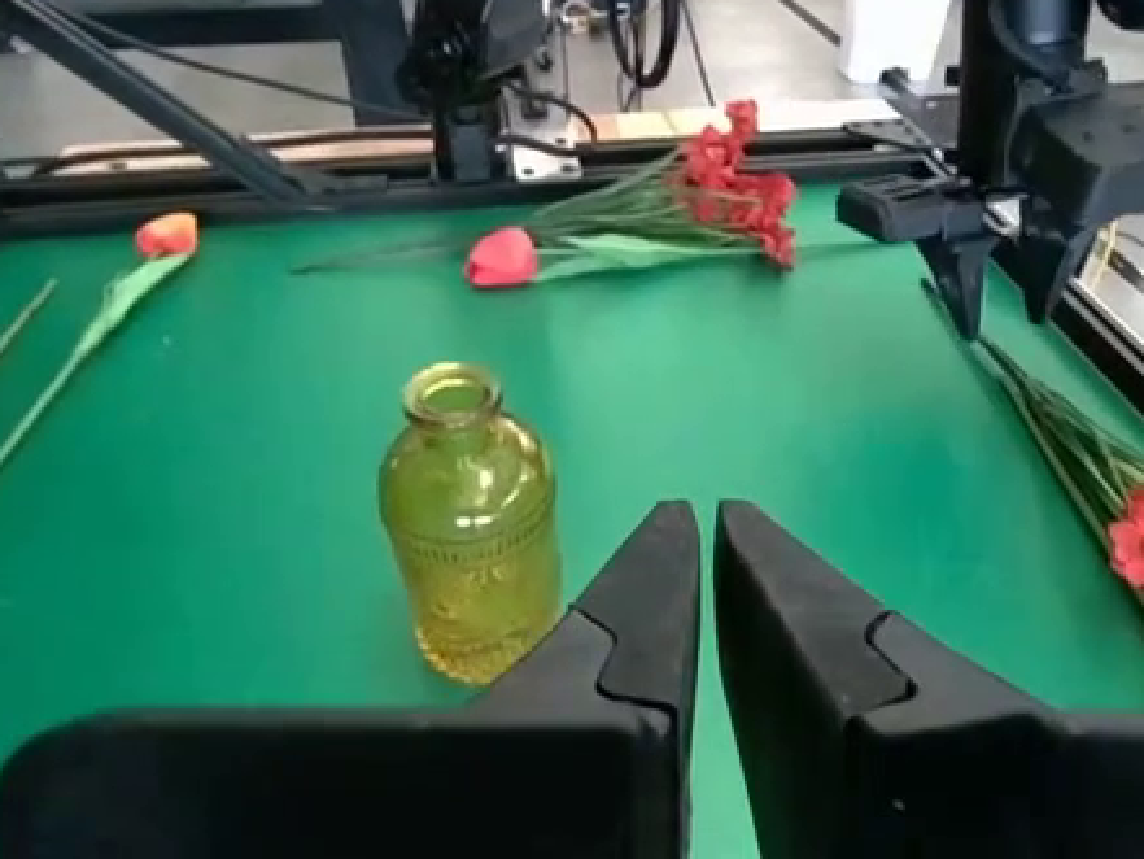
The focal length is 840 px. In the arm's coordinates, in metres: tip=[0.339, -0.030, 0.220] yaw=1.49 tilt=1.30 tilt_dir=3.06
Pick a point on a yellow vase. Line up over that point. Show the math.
Yellow vase: at (465, 520)
Where the gripper would land: below the picture
Gap right in the picture ≈ -0.067 m
Gap up in the picture ≈ 0.132 m
Picture right, in the arm's axes = (cos(yaw), sin(yaw)) = (cos(1.49), sin(1.49)) = (0.081, 0.997)
Picture up, in the arm's axes = (-sin(yaw), cos(yaw)) = (-0.997, 0.081)
Move = gap right × picture right + gap up × picture up = -0.067 × (0.081, 0.997) + 0.132 × (-0.997, 0.081) = (-0.137, -0.056) m
Goal = tip + move = (0.339, -0.030) + (-0.137, -0.056) = (0.202, -0.086) m
Length of the move = √((-0.137)² + (-0.056)²) = 0.148 m
Lined up before moving (within 0.02 m)? 0.148 ≥ 0.02, so no
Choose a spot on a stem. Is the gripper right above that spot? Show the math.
Stem: at (1018, 380)
Where the gripper would land: below the picture
Gap right in the picture ≈ 0.215 m
Gap up in the picture ≈ 0.322 m
Picture right, in the arm's axes = (cos(yaw), sin(yaw)) = (cos(1.49), sin(1.49)) = (0.081, 0.997)
Picture up, in the arm's axes = (-sin(yaw), cos(yaw)) = (-0.997, 0.081)
Move = gap right × picture right + gap up × picture up = 0.215 × (0.081, 0.997) + 0.322 × (-0.997, 0.081) = (-0.304, 0.240) m
Goal = tip + move = (0.339, -0.030) + (-0.304, 0.240) = (0.035, 0.210) m
Length of the move = √((-0.304)² + 0.240²) = 0.387 m
Lined up (within 0.02 m)? 0.387 ≥ 0.02, so no
